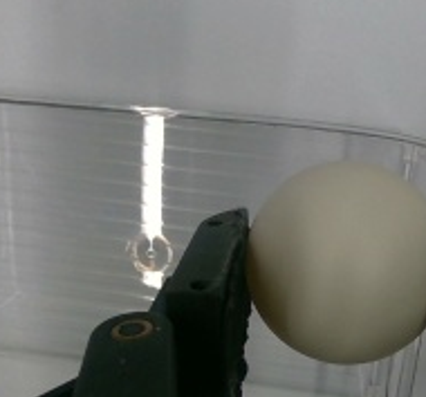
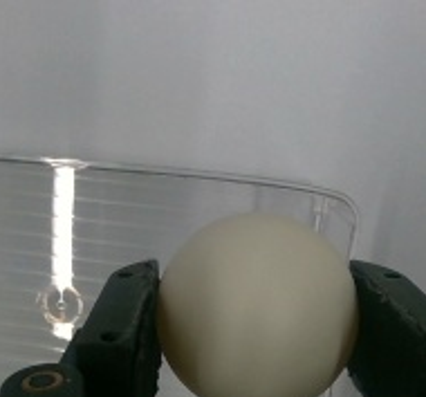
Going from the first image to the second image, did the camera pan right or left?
right

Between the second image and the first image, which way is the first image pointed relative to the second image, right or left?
left

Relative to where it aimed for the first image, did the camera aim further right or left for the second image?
right

